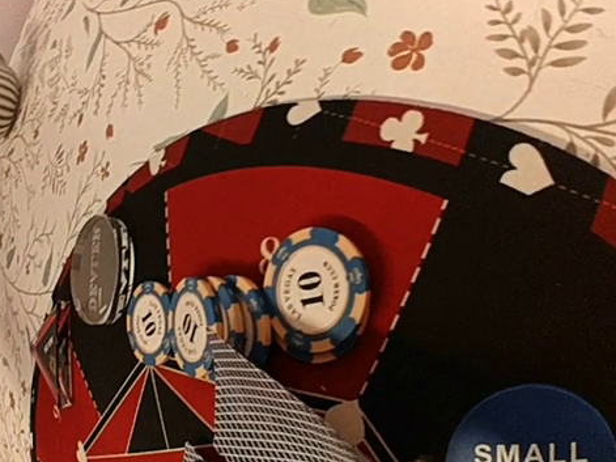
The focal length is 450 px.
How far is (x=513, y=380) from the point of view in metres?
0.104

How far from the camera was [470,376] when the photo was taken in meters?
0.111

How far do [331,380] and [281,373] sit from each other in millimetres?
21

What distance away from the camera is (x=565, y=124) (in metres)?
0.107

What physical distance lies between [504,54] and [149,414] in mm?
209

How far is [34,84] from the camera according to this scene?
390 mm

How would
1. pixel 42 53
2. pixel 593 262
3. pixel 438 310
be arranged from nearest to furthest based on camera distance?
1. pixel 593 262
2. pixel 438 310
3. pixel 42 53

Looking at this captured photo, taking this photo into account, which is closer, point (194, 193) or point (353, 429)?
point (353, 429)

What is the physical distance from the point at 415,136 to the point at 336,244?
0.041 meters

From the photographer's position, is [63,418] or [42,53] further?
[42,53]

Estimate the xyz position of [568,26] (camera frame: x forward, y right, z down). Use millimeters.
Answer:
(108, 77, -61)

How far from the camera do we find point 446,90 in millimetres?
130

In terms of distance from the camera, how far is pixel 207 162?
188 millimetres

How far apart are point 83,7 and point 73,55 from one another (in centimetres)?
6.0

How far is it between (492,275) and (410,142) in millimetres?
48

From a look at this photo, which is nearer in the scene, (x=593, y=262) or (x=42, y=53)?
(x=593, y=262)

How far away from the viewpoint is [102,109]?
0.268 meters

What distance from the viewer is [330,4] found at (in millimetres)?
163

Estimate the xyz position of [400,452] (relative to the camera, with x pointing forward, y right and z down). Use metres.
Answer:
(0.119, 0.028, 0.065)

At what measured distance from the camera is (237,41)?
7.61 inches

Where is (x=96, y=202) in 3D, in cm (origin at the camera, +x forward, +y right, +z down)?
(25.3, -13.0, -1.9)

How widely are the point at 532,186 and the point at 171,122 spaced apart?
0.562ft

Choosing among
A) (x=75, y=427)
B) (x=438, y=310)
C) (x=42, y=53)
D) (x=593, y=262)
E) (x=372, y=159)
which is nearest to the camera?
(x=593, y=262)
